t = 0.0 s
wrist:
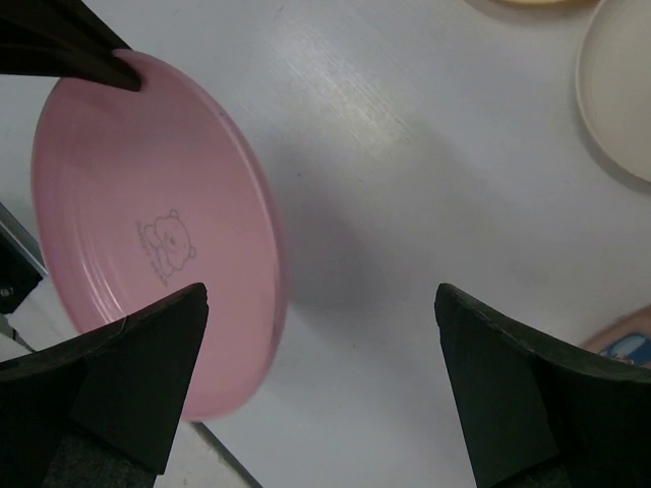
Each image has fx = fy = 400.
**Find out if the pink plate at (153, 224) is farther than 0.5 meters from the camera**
no

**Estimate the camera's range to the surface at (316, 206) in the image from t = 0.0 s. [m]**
0.402 meters

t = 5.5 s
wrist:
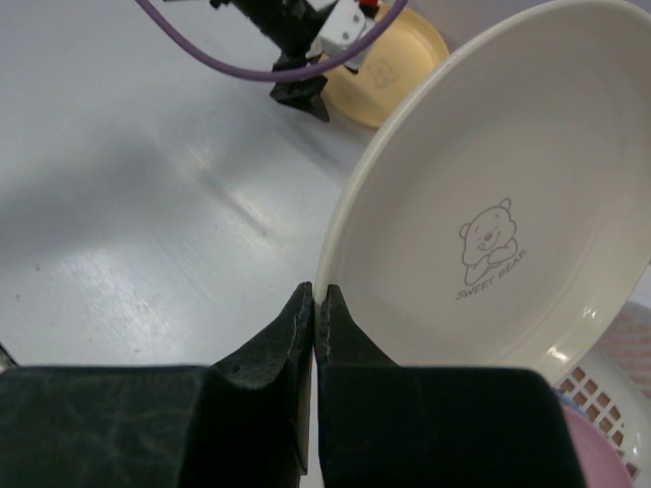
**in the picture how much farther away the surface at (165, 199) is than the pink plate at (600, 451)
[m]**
0.104 meters

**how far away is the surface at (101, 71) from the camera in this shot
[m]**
0.547 meters

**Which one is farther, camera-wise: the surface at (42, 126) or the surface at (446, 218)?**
the surface at (42, 126)

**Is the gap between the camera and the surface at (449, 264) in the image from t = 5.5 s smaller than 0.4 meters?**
yes

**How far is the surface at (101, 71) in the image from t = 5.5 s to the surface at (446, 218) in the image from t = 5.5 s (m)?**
0.579 meters

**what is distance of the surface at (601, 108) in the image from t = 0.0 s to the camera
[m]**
0.343 meters

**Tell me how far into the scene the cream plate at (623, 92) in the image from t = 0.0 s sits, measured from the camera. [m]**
0.339 meters

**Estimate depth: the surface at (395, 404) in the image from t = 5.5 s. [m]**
0.031 meters

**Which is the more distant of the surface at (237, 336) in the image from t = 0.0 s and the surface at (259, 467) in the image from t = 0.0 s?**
the surface at (259, 467) in the image from t = 0.0 s

